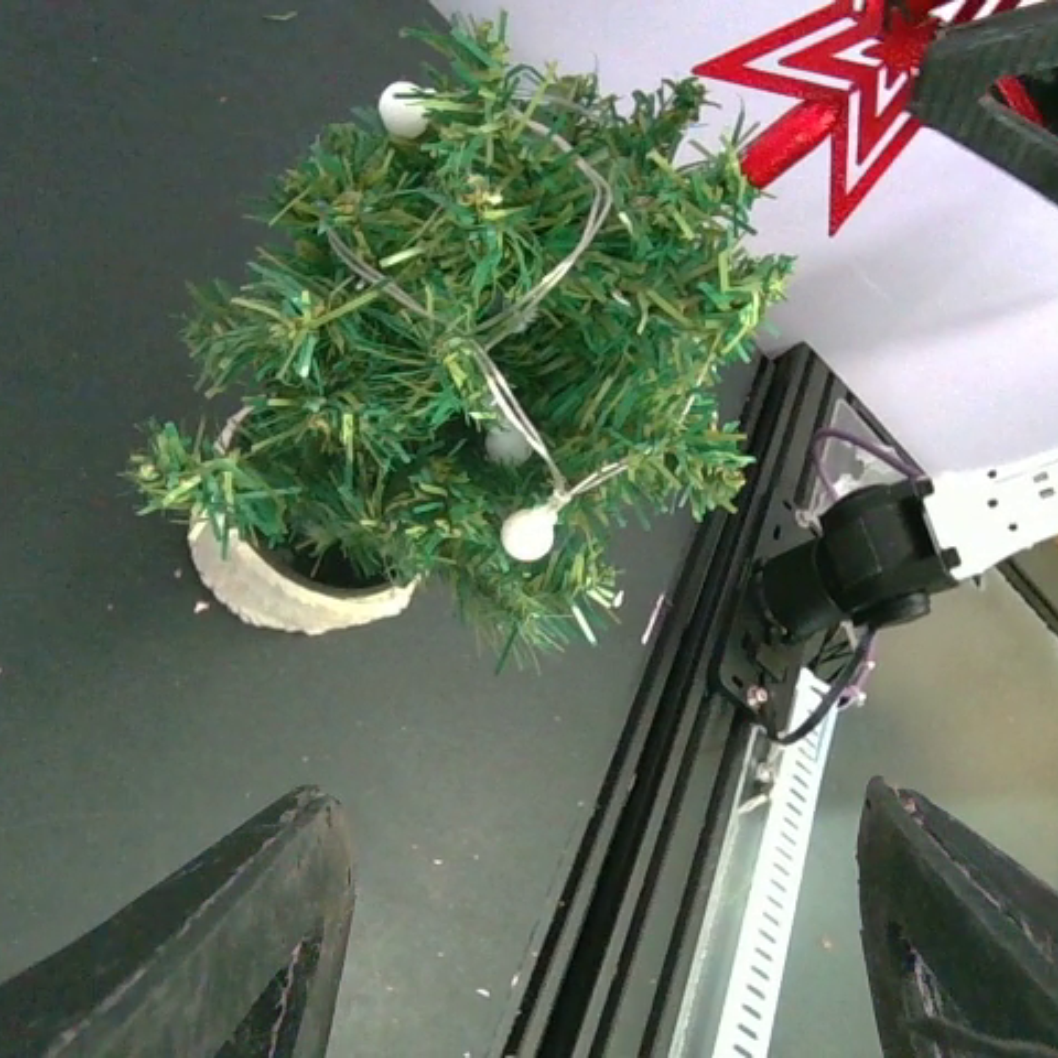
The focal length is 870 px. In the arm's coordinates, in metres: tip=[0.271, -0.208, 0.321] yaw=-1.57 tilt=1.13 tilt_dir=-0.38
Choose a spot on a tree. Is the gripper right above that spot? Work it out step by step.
Tree: pixel (536, 247)
Where the gripper would land: (74, 981)
Gap right in the image ≈ 0.019 m
Gap up in the image ≈ 0.164 m
Image right, in the arm's axes = (cos(yaw), sin(yaw)) = (cos(-1.57), sin(-1.57)) = (0.001, -1.000)
Image up, in the arm's axes = (-sin(yaw), cos(yaw)) = (1.000, 0.001)
Move = gap right × image right + gap up × image up = 0.019 × (0.001, -1.000) + 0.164 × (1.000, 0.001) = (0.164, -0.019) m
New position = tip + move = (0.271, -0.208) + (0.164, -0.019) = (0.435, -0.227) m
Length of the move = √(0.164² + (-0.019)²) = 0.165 m
Lined up (within 0.02 m)? 0.165 ≥ 0.02, so no
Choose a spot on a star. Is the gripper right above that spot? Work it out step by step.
Star: pixel (849, 60)
Where the gripper would land: (74, 981)
Gap right in the image ≈ 0.052 m
Gap up in the image ≈ 0.178 m
Image right, in the arm's axes = (cos(yaw), sin(yaw)) = (cos(-1.57), sin(-1.57)) = (0.001, -1.000)
Image up, in the arm's axes = (-sin(yaw), cos(yaw)) = (1.000, 0.001)
Move = gap right × image right + gap up × image up = 0.052 × (0.001, -1.000) + 0.178 × (1.000, 0.001) = (0.178, -0.052) m
New position = tip + move = (0.271, -0.208) + (0.178, -0.052) = (0.449, -0.260) m
Length of the move = √(0.178² + (-0.052)²) = 0.185 m
Lined up (within 0.02 m)? 0.185 ≥ 0.02, so no
